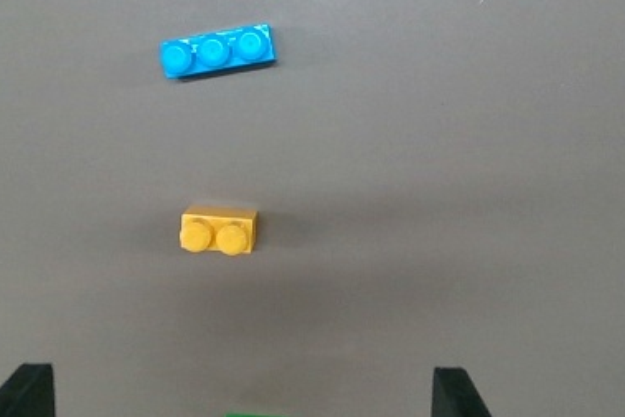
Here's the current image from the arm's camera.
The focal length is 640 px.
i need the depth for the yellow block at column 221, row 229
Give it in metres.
0.549
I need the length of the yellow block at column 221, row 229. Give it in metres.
0.063
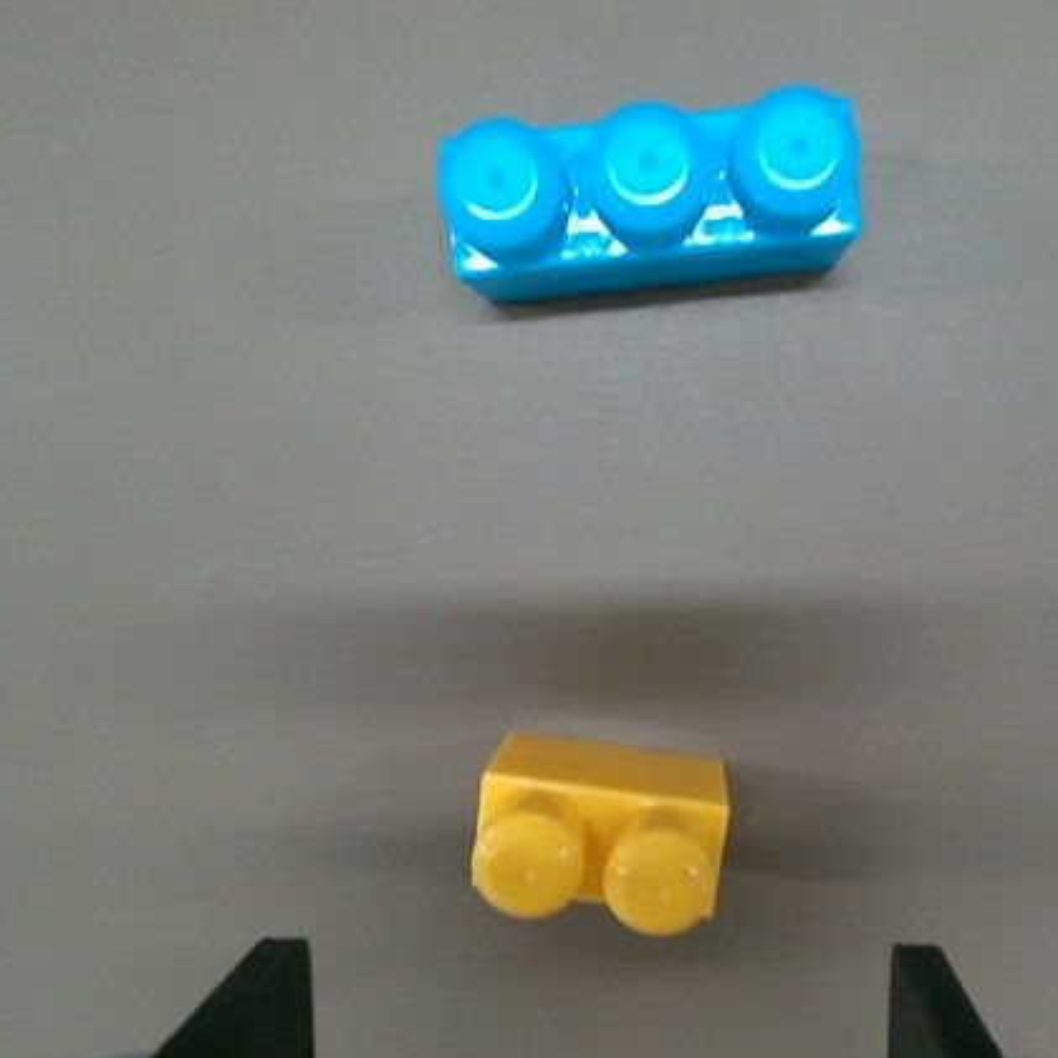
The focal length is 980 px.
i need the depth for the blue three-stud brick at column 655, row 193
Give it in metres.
0.209
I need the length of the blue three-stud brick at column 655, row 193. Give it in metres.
0.089
